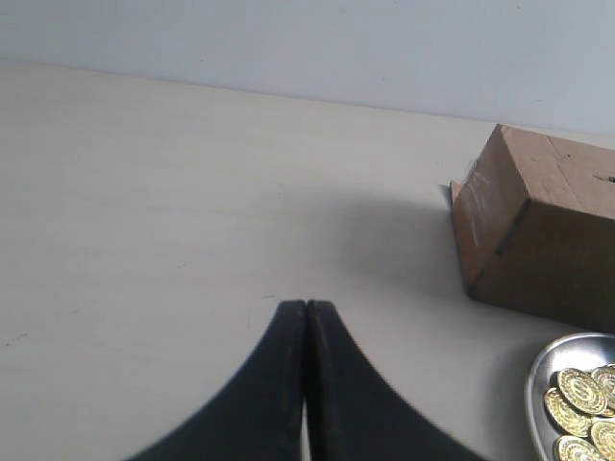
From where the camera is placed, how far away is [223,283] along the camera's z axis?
0.365 metres

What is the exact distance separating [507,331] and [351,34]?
436 mm

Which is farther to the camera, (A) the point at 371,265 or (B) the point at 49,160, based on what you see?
(B) the point at 49,160

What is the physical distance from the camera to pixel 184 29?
2.038 ft

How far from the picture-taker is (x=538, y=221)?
0.342 m

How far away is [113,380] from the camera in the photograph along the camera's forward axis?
0.287m

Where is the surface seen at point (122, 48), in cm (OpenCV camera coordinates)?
(-24.4, -21.1, 63.1)

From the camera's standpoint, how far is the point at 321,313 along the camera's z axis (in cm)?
10.7

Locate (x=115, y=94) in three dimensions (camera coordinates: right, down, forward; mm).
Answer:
(-239, -142, 595)

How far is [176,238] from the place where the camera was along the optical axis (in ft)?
1.305

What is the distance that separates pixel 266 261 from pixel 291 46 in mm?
365

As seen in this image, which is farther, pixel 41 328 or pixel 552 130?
pixel 552 130

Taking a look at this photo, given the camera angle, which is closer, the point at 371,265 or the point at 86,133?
the point at 371,265

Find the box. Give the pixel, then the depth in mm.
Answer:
(538, 231), 347 mm

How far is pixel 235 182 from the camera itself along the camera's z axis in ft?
1.575

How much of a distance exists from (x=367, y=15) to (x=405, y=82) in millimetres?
113

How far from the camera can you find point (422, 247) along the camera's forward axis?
0.445m

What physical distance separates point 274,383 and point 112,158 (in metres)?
0.451
